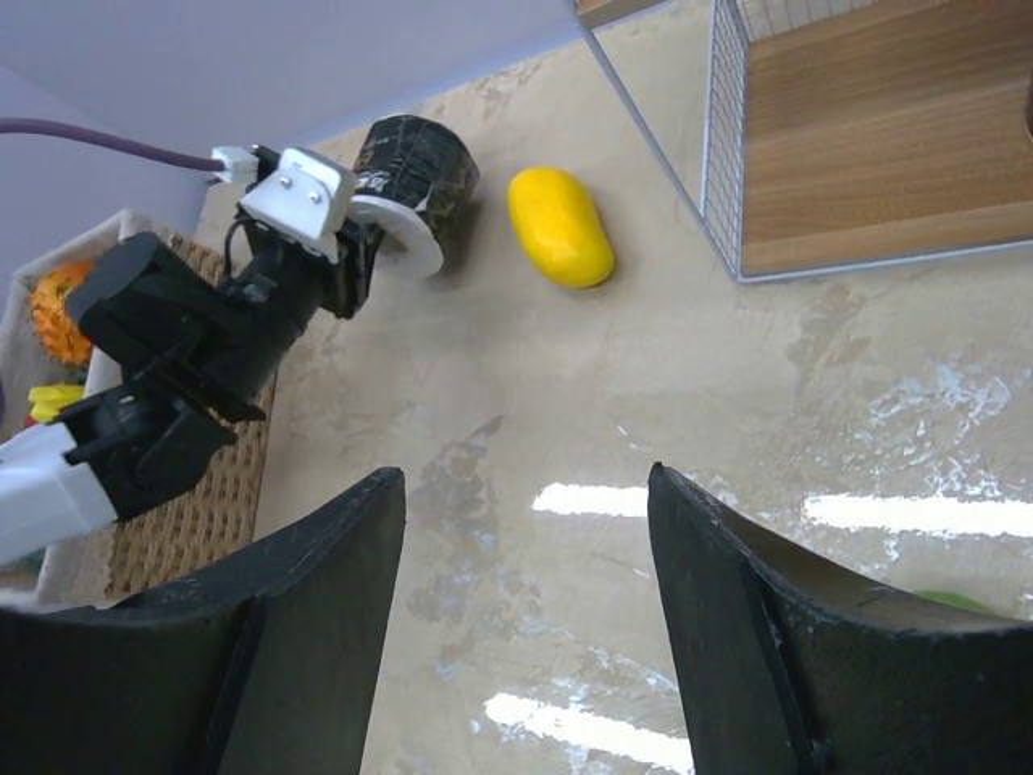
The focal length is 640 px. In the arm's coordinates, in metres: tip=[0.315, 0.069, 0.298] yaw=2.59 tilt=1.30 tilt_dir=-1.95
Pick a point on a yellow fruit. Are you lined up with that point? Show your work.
Yellow fruit: at (554, 217)
Where the gripper would land if lowered vertically: (784, 576)
Gap right in the picture: about -0.116 m
Gap up in the picture: about 0.261 m
Picture right, in the arm's axes = (cos(yaw), sin(yaw)) = (cos(2.59), sin(2.59)) = (-0.852, 0.524)
Picture up, in the arm's axes = (-sin(yaw), cos(yaw)) = (-0.524, -0.852)
Move = gap right * picture right + gap up * picture up = -0.116 * (-0.852, 0.524) + 0.261 * (-0.524, -0.852) = (-0.038, -0.283) m
Target = tip + move = (0.315, 0.069) + (-0.038, -0.283) = (0.277, -0.214) m
Length of the move = sqrt((-0.038)^2 + (-0.283)^2) = 0.286 m
Lined up (within 0.02 m)? 0.286 >= 0.02, so no
